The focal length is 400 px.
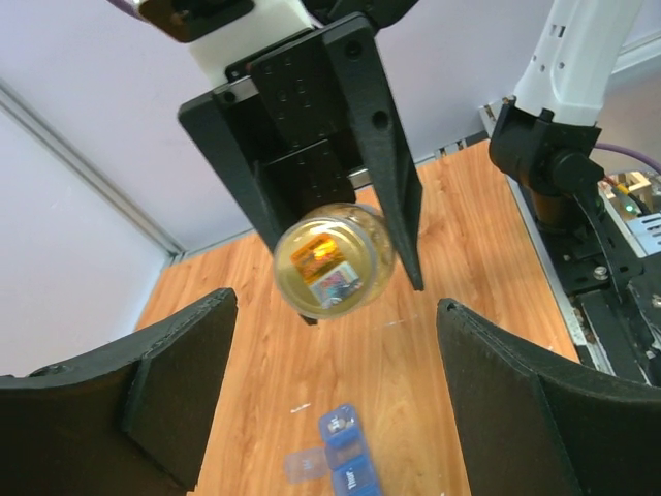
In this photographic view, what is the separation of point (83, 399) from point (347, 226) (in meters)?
0.11

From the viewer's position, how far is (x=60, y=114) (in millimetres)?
735

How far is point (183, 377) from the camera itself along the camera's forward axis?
0.10 meters

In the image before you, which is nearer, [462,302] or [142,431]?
[142,431]

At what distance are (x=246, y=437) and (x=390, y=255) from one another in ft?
1.27

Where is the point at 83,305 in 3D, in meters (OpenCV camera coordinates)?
(-0.467, 0.099, 0.735)

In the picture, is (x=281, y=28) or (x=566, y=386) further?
(x=281, y=28)

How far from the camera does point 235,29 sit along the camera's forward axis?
0.19 metres

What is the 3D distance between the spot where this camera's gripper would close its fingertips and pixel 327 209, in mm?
58

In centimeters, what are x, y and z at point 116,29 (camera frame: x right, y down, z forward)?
(-34.9, -35.1, 62.9)

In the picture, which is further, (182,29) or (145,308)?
(145,308)

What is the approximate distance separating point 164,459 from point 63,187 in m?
0.85

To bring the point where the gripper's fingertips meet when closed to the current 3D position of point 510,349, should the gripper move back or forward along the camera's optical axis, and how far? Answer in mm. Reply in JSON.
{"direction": "back", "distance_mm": 57}

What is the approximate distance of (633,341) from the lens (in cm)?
34.1

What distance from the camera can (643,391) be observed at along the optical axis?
0.07m

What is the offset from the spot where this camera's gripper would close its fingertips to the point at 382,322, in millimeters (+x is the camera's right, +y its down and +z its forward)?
(56, 68, 340)

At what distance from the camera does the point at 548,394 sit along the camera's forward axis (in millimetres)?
69

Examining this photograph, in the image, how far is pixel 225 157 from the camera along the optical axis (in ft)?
0.65

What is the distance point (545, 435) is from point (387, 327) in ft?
1.37

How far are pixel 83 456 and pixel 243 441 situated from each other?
45.8 centimetres

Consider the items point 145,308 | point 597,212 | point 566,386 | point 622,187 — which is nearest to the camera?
point 566,386

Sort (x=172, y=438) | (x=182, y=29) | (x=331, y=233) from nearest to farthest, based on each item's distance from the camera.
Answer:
(x=172, y=438) < (x=331, y=233) < (x=182, y=29)

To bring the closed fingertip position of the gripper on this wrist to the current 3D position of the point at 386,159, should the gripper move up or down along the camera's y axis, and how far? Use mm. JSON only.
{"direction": "up", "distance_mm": 62}

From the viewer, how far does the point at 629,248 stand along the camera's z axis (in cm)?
38.8

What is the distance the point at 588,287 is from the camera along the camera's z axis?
1.263 ft

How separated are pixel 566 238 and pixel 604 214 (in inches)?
1.78

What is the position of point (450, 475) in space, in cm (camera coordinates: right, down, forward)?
(9.8, 19.2, 34.3)
